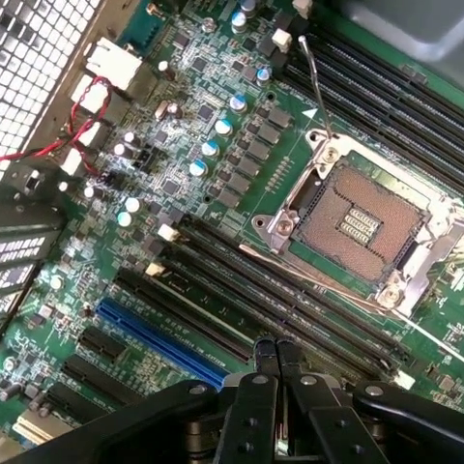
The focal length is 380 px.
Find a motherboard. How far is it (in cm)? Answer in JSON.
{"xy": [229, 224], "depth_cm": 21.5}
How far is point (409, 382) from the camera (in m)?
0.20
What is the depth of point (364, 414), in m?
0.10
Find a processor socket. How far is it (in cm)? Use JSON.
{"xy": [358, 224], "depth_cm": 21.1}
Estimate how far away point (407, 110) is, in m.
0.20
